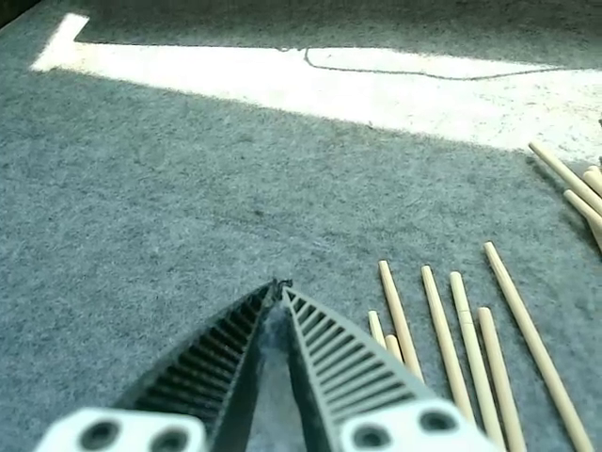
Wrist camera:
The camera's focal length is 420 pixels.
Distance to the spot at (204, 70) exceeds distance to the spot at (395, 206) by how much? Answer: The gap is 10.2 cm.
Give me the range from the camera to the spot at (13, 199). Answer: Somewhere near 27.5 cm.
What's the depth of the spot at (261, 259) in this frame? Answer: Looks like 22.5 cm.
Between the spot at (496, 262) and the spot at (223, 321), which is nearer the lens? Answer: The nearer one is the spot at (223, 321).
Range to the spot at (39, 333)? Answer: The depth is 21.5 cm.
